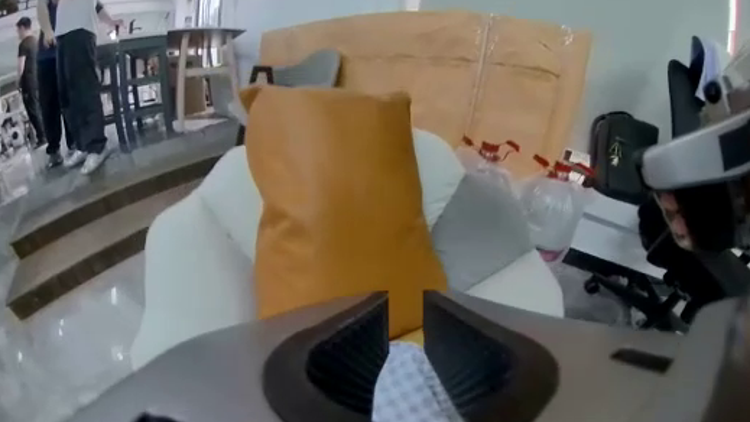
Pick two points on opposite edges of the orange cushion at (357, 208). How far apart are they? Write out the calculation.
Physical size ≈ 26.7 cm
Endpoints: (261, 216), (421, 204)
Apparent size = √((421 - 261)² + (216 - 204)²) = 160 px
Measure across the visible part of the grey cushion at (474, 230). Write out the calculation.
Physical size ≈ 21.3 cm
Endpoints: (454, 196), (498, 269)
Apparent size = √((498 - 454)² + (269 - 196)²) = 85 px
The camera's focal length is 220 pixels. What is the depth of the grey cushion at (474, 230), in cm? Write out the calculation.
Distance from the camera = focal length · physical size / apparent size = 220 · 21.3 / 85 = 55.1 cm
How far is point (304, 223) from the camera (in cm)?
29.3
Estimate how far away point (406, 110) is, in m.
0.459
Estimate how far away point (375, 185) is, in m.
0.352
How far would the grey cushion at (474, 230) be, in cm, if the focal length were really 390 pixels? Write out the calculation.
Distance from the camera = focal length · physical size / apparent size = 390 · 21.3 / 85 = 97.7 cm
